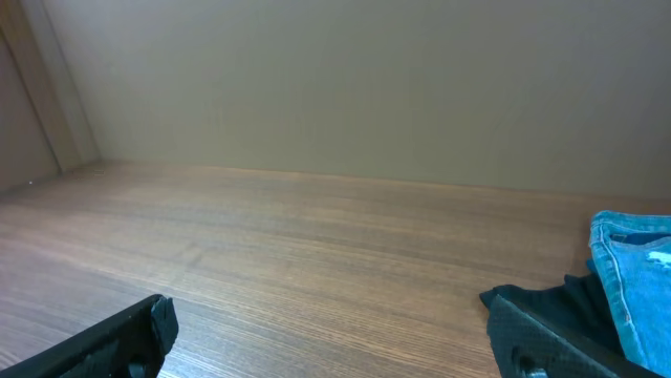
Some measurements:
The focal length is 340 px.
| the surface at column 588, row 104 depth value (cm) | 47.6 |
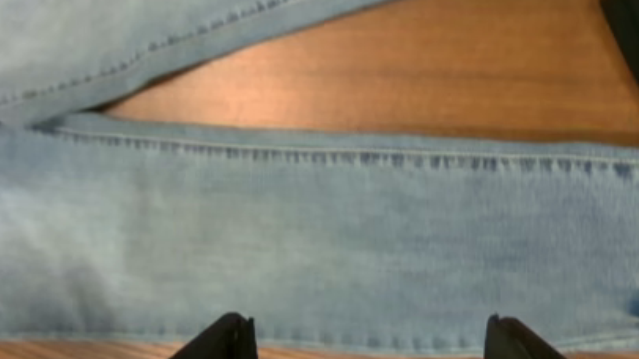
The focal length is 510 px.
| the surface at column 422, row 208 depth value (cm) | 36.0 |
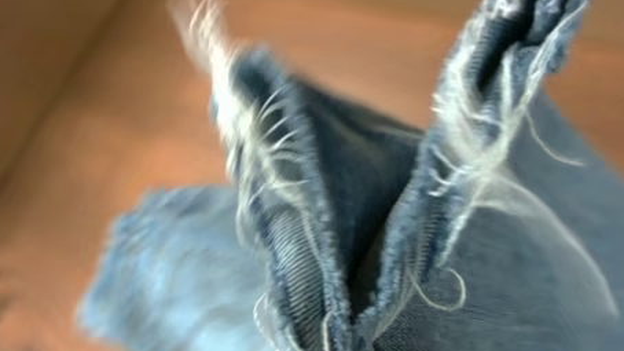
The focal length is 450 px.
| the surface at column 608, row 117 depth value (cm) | 39.7 |
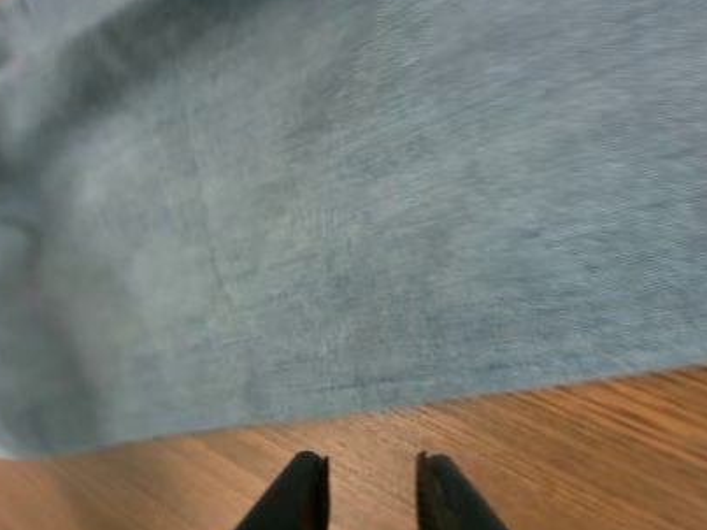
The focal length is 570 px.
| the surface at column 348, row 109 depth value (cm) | 18.1 |
